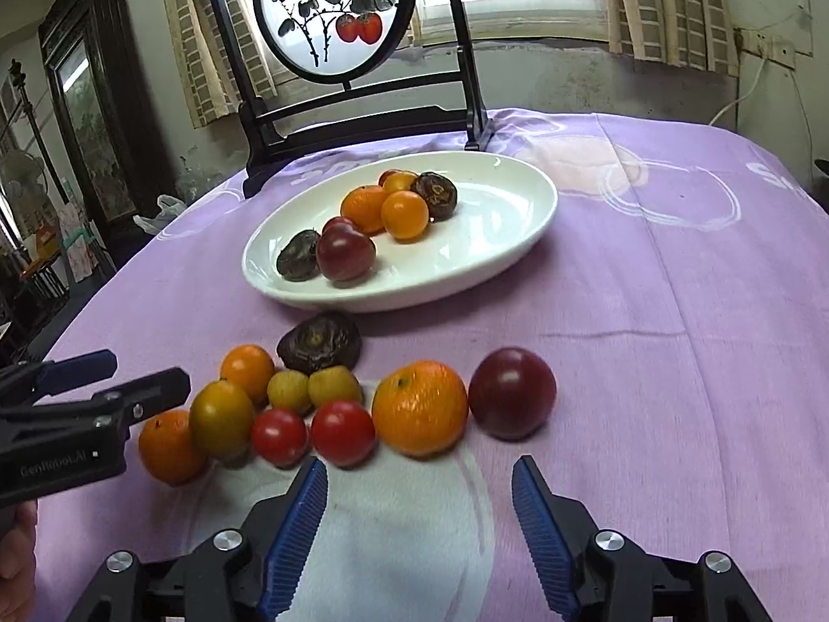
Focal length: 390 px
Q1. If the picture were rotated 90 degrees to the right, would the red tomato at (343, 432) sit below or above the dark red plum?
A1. Above

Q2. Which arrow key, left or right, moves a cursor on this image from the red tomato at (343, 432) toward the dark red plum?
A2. Right

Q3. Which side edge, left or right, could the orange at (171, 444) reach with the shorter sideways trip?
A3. Left

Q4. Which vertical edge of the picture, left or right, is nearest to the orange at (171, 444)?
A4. Left

